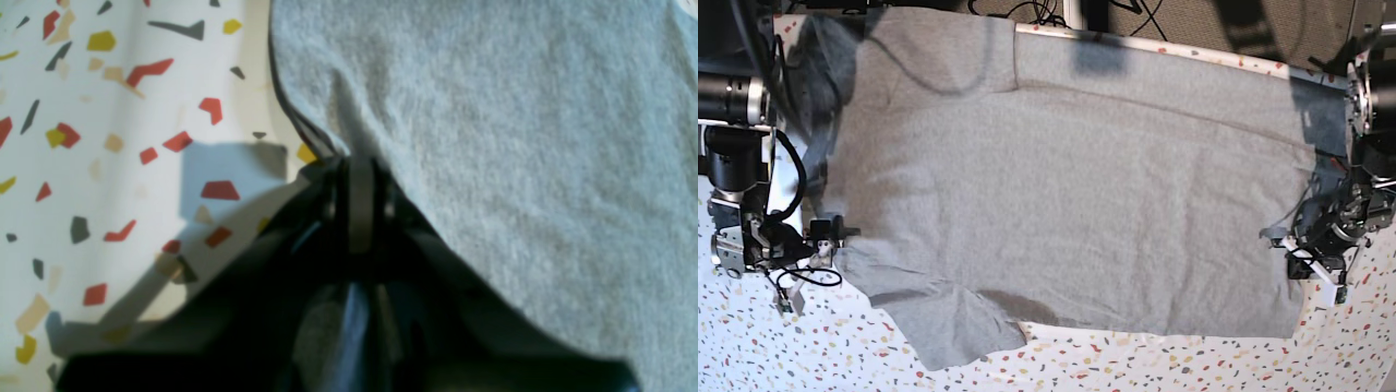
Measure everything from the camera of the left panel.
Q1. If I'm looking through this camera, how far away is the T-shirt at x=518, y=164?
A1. 130 millimeters

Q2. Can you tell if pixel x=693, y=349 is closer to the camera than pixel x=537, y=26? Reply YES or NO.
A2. YES

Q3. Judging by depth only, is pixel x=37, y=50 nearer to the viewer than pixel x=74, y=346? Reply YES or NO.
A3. NO

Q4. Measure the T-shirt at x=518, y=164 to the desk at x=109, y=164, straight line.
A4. 172 millimeters

